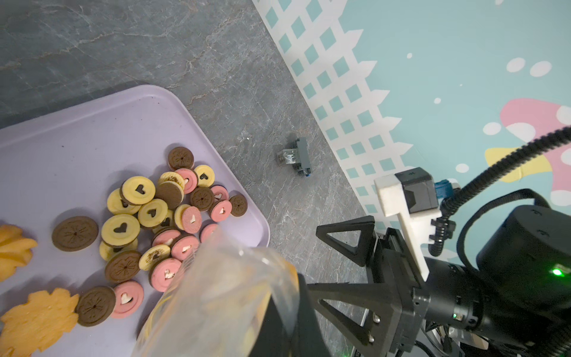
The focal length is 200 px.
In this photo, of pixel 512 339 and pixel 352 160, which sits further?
pixel 352 160

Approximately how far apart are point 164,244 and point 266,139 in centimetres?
22.8

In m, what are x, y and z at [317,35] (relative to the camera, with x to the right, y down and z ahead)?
(0.065, -0.284, 0.438)

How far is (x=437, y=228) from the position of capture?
195mm

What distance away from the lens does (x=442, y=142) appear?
15.65 inches

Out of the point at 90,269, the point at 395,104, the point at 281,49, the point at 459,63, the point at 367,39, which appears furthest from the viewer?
the point at 281,49

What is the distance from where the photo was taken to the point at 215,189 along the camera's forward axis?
0.923 feet

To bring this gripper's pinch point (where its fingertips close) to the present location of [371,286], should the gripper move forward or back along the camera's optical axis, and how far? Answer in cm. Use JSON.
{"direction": "forward", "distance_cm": 8.3}

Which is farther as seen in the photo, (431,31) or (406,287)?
(431,31)

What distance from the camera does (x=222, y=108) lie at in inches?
13.04

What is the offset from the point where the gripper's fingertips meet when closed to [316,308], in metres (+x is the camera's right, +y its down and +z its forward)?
(0.027, 0.071, 0.096)

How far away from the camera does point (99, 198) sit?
0.210 metres

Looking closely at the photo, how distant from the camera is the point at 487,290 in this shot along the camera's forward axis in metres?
0.185

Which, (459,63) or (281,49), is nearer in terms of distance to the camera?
(459,63)

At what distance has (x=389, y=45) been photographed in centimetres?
37.2

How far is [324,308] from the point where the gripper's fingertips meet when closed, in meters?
0.121

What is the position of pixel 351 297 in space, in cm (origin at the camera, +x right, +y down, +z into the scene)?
(5.6, 10.3, 17.8)

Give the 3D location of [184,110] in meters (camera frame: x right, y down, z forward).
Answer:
(-0.145, -0.082, 0.279)

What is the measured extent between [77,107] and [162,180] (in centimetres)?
10.6

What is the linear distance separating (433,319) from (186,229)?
0.903ft

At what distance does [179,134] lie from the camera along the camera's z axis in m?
0.275

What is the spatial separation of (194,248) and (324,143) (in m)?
0.360

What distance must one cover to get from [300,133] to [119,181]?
32.3 centimetres

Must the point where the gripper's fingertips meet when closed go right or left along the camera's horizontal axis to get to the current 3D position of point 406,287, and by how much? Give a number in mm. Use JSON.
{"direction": "right", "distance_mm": 102}

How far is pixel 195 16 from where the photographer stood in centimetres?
33.6

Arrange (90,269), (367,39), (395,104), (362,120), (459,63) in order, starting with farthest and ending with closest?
(362,120)
(395,104)
(367,39)
(459,63)
(90,269)

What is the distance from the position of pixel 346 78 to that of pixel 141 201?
433 millimetres
